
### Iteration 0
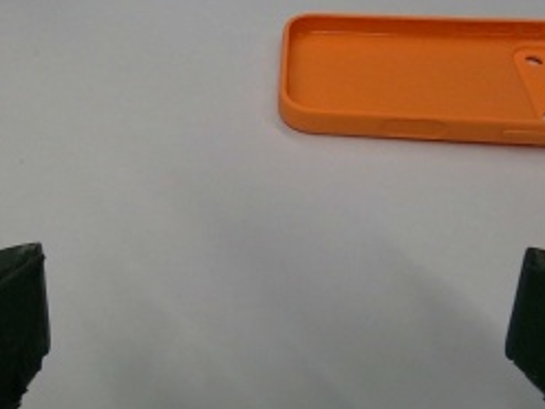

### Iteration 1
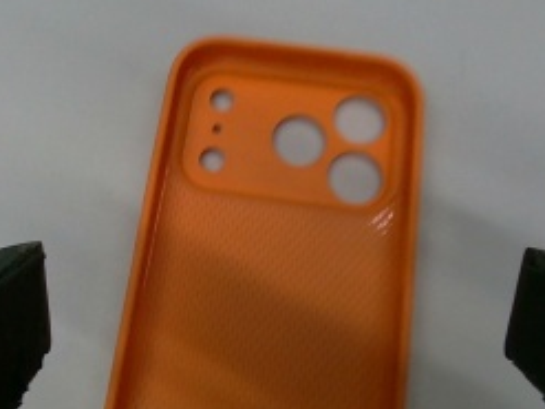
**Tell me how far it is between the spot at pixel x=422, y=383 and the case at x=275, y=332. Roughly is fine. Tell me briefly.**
Around 42 millimeters.

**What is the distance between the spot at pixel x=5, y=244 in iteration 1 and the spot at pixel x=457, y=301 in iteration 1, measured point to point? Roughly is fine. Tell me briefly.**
It comes to 132 millimeters.

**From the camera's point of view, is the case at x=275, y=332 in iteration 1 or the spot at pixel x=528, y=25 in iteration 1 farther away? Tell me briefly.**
The spot at pixel x=528, y=25 in iteration 1 is the more distant one.

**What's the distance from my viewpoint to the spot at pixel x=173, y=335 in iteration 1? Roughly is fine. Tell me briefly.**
That's 131 millimeters.

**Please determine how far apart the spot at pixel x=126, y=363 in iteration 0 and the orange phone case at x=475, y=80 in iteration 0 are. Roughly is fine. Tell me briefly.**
roughly 187 millimeters

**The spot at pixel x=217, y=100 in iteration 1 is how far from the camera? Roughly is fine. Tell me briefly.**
Estimated at 152 millimeters.

